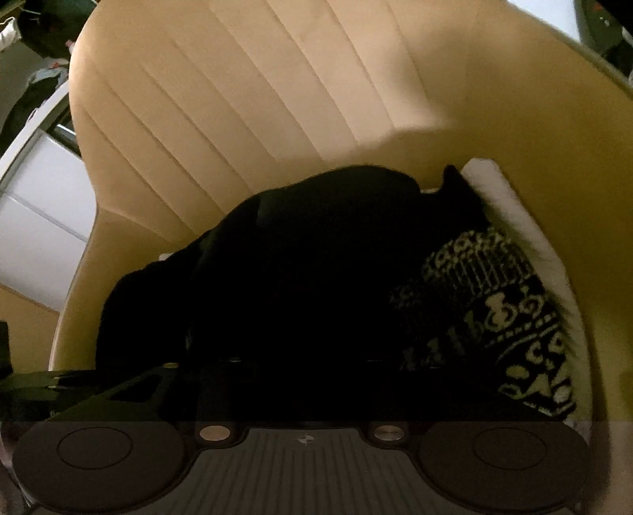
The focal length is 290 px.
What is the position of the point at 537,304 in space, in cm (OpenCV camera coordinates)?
(12.0, 1.5, 11.5)

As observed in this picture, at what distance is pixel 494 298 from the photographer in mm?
132

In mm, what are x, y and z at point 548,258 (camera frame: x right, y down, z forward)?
(135, -9, 120)

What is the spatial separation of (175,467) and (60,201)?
3.912 feet

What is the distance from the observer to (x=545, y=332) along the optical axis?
107 millimetres

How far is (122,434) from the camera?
0.05 m

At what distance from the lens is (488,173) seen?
0.522 ft

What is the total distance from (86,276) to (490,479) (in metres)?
0.34

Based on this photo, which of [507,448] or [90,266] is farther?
[90,266]

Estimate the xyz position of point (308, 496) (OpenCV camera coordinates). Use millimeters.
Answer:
(1, 40, 42)

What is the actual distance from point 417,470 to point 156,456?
54mm

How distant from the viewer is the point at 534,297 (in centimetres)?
11.8

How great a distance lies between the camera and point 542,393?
0.317 ft

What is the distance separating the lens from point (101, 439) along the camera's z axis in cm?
4.7

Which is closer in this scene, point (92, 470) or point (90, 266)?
point (92, 470)

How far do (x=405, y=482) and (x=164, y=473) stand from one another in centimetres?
4.7

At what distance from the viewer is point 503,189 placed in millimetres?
151

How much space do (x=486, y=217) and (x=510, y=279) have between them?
49 millimetres

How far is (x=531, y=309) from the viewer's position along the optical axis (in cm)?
11.6
